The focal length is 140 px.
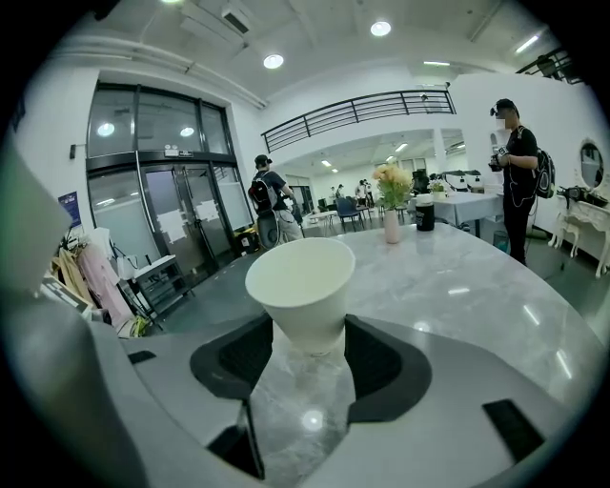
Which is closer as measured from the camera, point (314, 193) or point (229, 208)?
point (229, 208)

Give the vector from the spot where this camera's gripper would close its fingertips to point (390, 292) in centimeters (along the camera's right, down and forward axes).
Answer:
(18.7, 5.0, 17.8)

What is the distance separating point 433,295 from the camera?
0.754 feet

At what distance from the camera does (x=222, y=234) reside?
3144 mm

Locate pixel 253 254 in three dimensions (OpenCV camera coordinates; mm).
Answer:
(-1402, 245, 3505)

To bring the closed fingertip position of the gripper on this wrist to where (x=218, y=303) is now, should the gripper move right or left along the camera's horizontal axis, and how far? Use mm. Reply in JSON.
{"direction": "left", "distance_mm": 1242}

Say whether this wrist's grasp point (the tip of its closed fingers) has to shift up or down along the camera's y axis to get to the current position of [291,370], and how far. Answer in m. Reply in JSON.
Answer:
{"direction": "down", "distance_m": 0.139}

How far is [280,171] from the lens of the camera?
5084 mm

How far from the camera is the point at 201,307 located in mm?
1709

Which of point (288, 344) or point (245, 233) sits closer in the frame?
point (288, 344)

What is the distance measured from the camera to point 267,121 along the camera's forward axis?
157.05 inches

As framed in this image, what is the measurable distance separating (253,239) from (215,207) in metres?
1.217

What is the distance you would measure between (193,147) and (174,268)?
276.6cm

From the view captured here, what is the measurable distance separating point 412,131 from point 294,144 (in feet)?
11.532

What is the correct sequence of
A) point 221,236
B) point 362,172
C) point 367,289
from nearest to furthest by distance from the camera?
point 367,289
point 221,236
point 362,172

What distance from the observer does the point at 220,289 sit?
2142 mm

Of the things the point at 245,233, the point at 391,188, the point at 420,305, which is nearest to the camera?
the point at 420,305

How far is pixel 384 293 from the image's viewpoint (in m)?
0.288

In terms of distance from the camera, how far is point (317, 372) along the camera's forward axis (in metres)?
0.170

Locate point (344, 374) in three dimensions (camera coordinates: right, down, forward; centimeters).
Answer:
(5.0, 17.9, 15.8)

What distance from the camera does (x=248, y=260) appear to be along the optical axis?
3.177 metres

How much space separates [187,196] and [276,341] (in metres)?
3.412

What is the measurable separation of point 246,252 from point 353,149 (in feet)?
15.183

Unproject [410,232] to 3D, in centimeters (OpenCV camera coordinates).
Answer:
(45.1, -5.9, 56.0)

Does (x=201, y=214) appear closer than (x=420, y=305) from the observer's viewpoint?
No

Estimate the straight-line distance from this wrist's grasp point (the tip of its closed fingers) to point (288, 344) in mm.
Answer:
176

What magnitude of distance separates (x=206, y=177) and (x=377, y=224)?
424.5 cm
